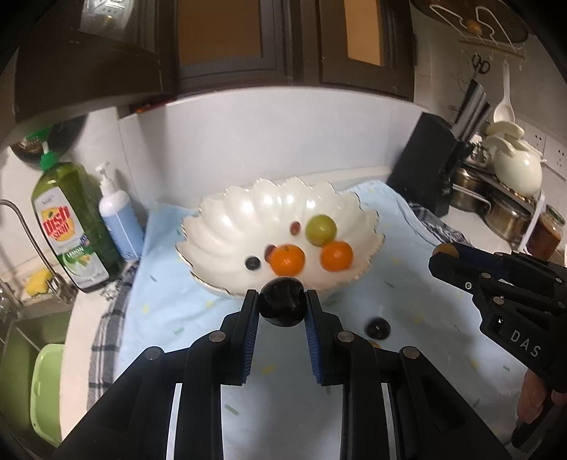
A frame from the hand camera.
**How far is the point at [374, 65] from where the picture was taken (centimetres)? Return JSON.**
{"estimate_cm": 39.6}

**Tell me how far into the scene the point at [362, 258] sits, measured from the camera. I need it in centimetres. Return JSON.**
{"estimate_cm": 26.5}

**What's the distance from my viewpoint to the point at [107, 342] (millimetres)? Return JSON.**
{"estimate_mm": 198}

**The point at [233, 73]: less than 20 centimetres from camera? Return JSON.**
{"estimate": false}

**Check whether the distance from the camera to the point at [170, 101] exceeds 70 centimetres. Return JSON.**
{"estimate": false}

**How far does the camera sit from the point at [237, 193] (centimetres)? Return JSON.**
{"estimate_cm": 38.8}

